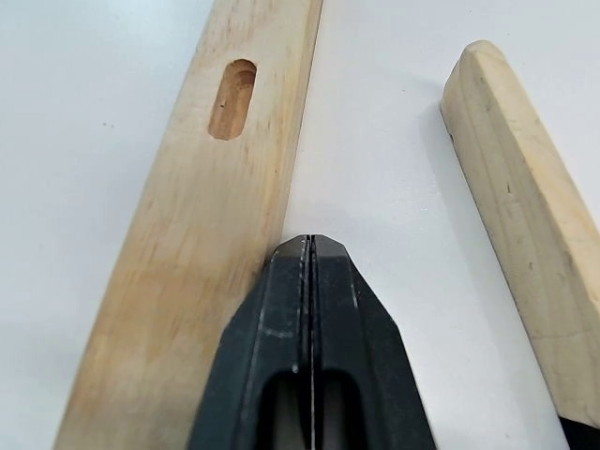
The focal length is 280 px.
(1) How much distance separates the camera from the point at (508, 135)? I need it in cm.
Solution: 9.3 centimetres.
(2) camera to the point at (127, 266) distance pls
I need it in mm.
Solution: 75 millimetres.
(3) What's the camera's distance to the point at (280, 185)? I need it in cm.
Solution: 9.1 centimetres.
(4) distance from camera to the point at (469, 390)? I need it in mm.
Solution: 88 millimetres.
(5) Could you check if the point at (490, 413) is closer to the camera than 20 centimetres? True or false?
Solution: True.
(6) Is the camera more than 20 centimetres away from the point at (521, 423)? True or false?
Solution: False.
